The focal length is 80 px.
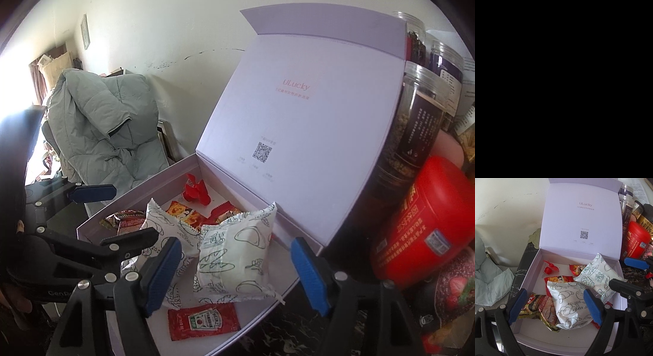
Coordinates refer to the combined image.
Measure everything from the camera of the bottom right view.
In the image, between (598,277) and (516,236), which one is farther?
(516,236)

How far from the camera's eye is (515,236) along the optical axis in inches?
16.58

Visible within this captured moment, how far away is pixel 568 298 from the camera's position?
0.128 m

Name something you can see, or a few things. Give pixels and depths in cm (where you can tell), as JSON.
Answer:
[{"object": "red charm", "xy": [550, 268], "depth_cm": 22.2}, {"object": "red canister", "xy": [636, 242]}, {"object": "brown snack bag", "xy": [538, 308], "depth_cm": 12.6}, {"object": "white box", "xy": [530, 271], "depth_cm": 18.0}]

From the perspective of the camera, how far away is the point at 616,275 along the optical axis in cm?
14.4

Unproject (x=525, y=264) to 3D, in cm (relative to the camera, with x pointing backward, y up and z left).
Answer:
(-25.4, 0.9, 12.4)

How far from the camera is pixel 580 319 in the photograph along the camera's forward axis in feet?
0.363

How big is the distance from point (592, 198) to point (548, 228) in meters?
0.157

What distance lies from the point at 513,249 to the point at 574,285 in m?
0.531

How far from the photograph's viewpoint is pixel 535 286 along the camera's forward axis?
0.205 metres

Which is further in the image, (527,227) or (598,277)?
(527,227)

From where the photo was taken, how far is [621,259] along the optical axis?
27.2cm

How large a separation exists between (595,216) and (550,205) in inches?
4.81

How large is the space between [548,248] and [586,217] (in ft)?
0.427

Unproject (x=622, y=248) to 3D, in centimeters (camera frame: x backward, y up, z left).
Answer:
(-25.1, 6.6, -21.9)

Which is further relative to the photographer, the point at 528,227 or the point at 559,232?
the point at 528,227

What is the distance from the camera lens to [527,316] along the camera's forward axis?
0.126m

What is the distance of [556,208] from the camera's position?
0.607ft
